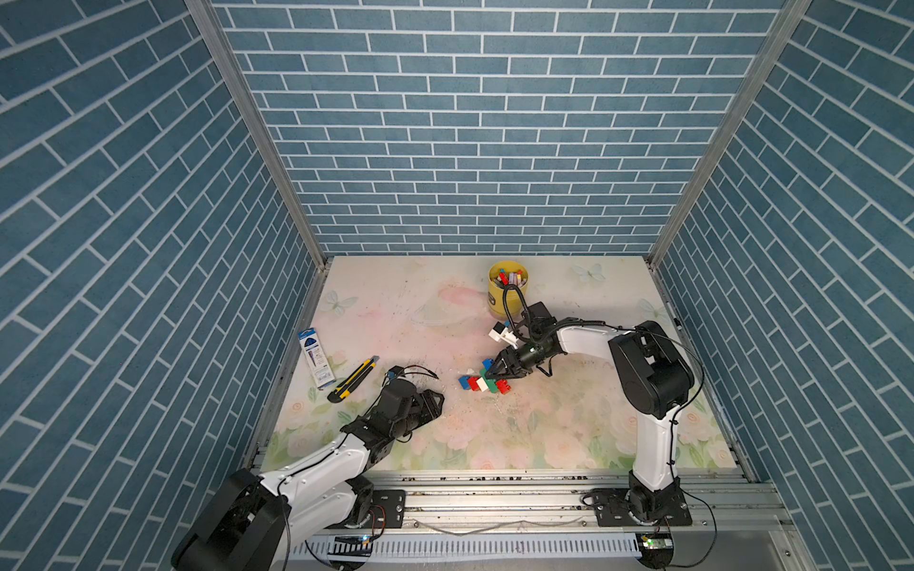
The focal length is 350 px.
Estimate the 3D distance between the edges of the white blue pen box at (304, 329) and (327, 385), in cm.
19.8
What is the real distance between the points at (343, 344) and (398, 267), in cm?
33.5
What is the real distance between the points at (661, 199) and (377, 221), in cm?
89.9
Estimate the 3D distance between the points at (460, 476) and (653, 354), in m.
0.519
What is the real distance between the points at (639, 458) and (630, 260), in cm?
77.4
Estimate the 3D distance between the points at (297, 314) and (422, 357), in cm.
45.9
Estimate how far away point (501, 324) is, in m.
0.924
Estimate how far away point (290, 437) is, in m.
0.852
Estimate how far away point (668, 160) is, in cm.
99.0
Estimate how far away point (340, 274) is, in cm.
120.2
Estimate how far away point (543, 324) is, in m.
0.834
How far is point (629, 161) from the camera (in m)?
0.987
